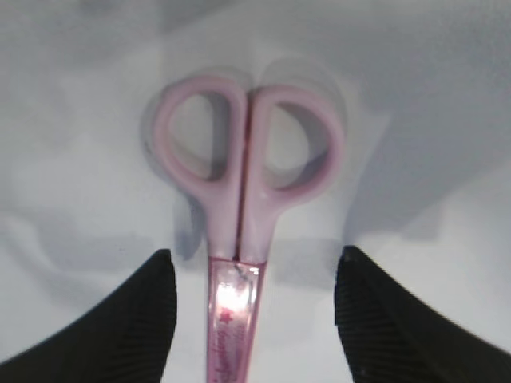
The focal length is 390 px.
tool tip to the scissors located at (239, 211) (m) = 0.02
